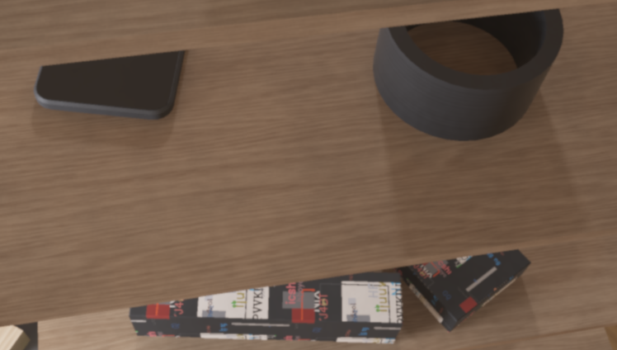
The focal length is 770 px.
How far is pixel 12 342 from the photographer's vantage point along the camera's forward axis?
0.723 metres

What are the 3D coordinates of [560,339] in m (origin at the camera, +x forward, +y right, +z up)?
(0.778, 0.252, -0.165)

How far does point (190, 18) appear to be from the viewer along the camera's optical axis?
211mm

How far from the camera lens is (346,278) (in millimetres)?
541

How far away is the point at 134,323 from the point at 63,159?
0.169 m

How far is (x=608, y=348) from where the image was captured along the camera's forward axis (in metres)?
0.776

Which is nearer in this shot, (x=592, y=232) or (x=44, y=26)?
(x=44, y=26)

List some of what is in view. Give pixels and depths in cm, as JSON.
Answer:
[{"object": "cube", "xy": [6, 342], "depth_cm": 72.2}, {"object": "box", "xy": [285, 312], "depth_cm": 52.6}]

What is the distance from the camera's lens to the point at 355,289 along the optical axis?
1.764 feet

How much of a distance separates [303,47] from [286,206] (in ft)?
0.344

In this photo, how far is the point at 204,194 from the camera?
1.315 feet

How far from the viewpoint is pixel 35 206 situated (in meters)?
0.392

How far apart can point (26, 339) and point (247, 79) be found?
444 mm

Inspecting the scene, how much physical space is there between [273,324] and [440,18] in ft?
1.136

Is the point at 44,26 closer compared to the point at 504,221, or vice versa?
the point at 44,26

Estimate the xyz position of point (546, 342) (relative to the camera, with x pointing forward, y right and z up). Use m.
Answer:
(0.775, 0.238, -0.168)

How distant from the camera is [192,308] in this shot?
0.524 metres
